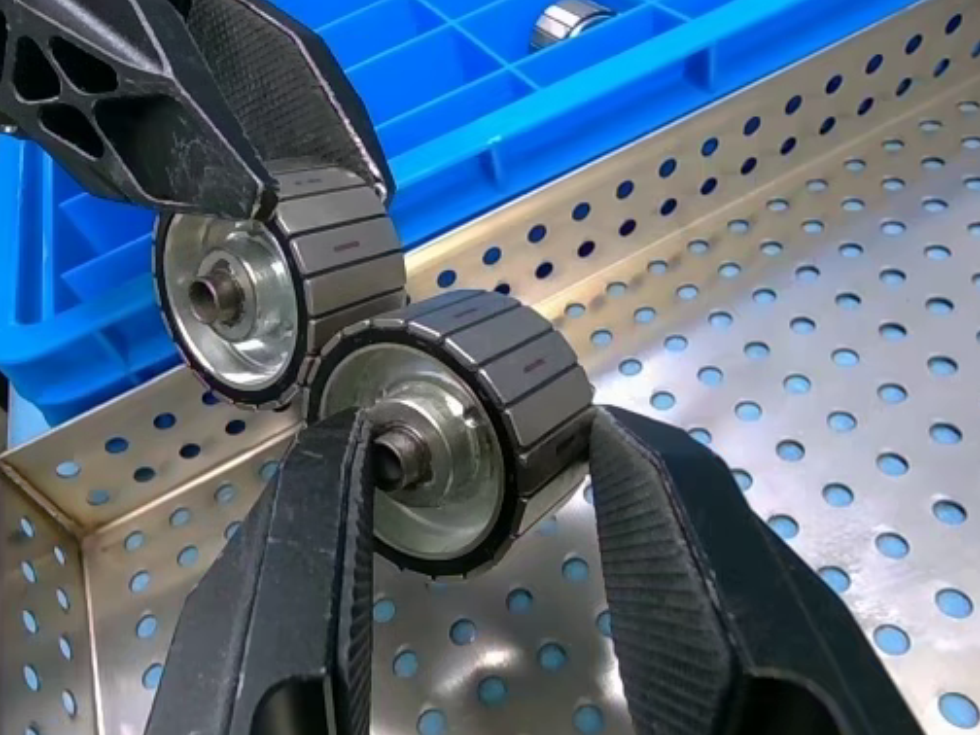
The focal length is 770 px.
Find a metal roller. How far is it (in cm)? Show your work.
Position in the image: (475, 393)
Edges: (400, 311), (520, 532)
Size in the image = √((520 − 400)² + (532 − 311)²) = 251 px
Actual size ≈ 3.3 cm
Depth = focal length × actual size ÷ size in the image = 770 × 3.3 ÷ 251 = 10.1 cm
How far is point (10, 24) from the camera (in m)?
0.107
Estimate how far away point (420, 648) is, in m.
0.179
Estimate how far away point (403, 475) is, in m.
0.099
